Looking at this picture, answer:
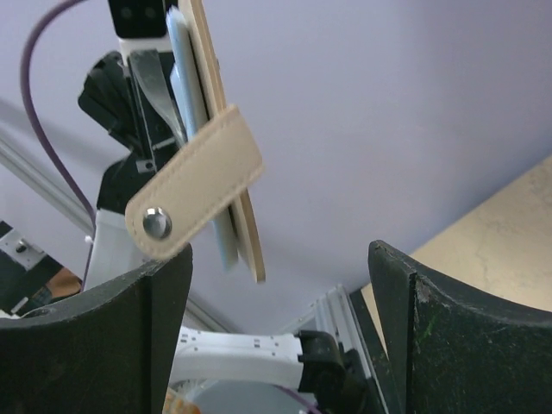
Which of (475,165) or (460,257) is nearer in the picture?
(460,257)

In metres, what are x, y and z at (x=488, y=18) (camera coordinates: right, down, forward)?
(0.368, -0.344, 0.595)

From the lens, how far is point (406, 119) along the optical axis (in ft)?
2.142

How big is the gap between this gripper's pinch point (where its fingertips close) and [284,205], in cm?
57.6

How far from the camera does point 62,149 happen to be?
664 millimetres

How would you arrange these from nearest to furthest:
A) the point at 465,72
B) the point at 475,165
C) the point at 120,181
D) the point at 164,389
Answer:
the point at 164,389 → the point at 120,181 → the point at 465,72 → the point at 475,165

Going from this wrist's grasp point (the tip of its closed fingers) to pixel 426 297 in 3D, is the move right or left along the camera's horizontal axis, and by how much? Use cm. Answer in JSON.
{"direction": "right", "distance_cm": 4.0}

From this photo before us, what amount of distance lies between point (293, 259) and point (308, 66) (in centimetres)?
40.8

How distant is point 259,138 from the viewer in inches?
26.15

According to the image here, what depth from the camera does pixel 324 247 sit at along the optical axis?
766mm

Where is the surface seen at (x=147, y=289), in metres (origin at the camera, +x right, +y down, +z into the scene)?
(-0.040, 0.023, 0.100)

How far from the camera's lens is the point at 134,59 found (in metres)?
0.264

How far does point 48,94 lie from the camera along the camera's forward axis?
623 mm

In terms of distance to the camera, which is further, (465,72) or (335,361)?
(465,72)

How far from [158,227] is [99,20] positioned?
0.638 m

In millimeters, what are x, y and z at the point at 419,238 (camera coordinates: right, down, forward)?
(306, 60, 750)

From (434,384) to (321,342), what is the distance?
461 mm

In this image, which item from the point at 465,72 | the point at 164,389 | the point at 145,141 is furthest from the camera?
the point at 465,72

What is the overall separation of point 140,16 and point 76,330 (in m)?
0.282

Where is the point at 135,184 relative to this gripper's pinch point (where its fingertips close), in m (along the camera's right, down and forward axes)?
(-0.153, -0.045, 0.208)

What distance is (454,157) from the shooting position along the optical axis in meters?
0.681

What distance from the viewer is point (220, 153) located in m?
0.103

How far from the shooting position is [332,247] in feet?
2.515

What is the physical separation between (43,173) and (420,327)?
788mm

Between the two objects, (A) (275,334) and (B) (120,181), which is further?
(A) (275,334)

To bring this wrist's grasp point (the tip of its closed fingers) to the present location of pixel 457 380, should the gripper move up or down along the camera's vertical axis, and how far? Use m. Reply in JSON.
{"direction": "down", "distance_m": 0.022}
